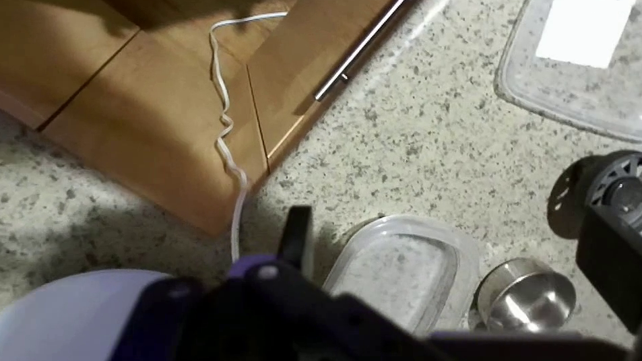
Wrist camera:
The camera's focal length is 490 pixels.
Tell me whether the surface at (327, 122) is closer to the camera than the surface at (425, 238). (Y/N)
Y.
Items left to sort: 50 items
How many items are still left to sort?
50 items
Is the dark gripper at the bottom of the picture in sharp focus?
No, it looks blurry.
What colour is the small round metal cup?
Silver.
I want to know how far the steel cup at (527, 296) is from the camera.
Depth: 55.4 cm.
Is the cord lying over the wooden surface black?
No, the cord is white.
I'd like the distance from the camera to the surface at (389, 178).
About 49.6 cm from the camera.
